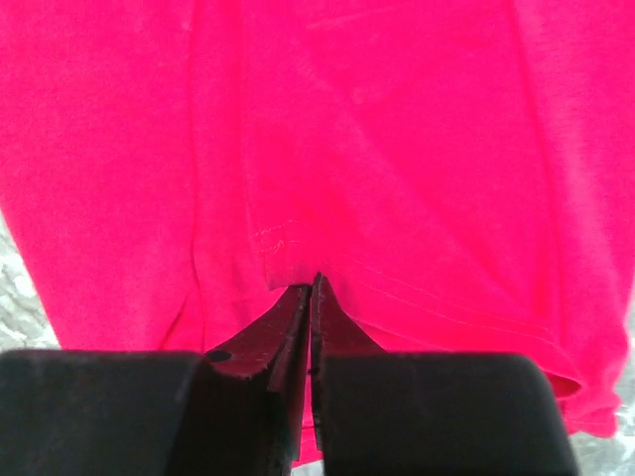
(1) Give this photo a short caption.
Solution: Gripper over bright pink-red fabric
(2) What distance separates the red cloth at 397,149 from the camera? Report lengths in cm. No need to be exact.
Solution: 15
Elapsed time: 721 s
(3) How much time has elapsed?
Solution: 721 s
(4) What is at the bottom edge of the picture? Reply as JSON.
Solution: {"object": "black gripper fingers"}
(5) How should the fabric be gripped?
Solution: Gently pinch it by an edge
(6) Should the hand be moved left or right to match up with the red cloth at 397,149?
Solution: right
